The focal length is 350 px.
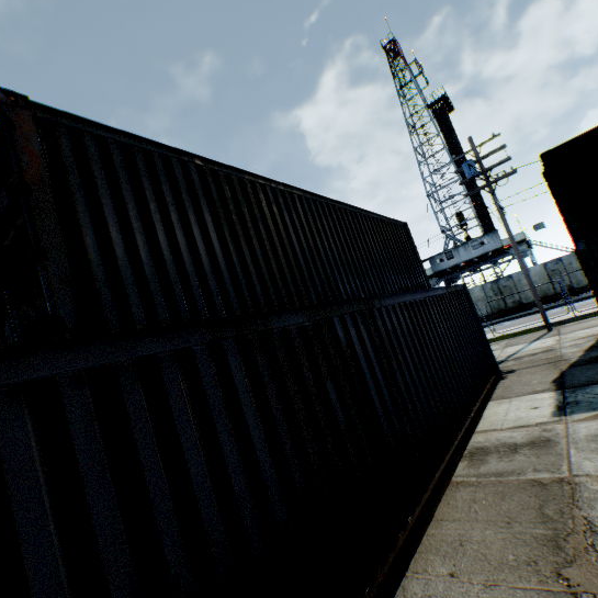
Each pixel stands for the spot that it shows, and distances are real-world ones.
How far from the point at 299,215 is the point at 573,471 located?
618 centimetres

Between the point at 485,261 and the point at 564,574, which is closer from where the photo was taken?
the point at 564,574

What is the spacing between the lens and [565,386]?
7.64 meters

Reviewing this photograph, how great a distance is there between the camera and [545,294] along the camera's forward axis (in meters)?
29.2

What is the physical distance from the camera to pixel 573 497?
12.7 ft

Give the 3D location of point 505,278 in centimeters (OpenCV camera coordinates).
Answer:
(1828, -184, 3091)

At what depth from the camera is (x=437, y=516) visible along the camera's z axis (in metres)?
4.40

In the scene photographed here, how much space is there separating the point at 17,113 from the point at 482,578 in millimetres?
6476

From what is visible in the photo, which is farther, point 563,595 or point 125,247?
point 125,247

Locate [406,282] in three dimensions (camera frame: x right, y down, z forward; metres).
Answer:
(3.49, -0.53, 11.35)

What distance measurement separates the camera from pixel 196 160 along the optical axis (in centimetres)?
563

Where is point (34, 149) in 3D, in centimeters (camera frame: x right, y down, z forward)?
(-273, -154, 372)

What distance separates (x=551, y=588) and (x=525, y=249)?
124 feet

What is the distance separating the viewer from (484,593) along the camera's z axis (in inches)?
119

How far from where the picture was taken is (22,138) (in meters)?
3.66

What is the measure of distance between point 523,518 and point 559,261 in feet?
104

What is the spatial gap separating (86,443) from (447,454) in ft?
17.7

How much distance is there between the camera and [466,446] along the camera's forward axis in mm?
6208

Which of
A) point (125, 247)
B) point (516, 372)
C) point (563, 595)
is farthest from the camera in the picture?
point (516, 372)

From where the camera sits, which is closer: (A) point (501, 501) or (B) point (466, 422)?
(A) point (501, 501)

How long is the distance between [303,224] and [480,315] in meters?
30.0

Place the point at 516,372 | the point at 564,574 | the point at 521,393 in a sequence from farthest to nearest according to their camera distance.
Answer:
the point at 516,372 > the point at 521,393 > the point at 564,574

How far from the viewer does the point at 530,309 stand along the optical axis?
2931cm
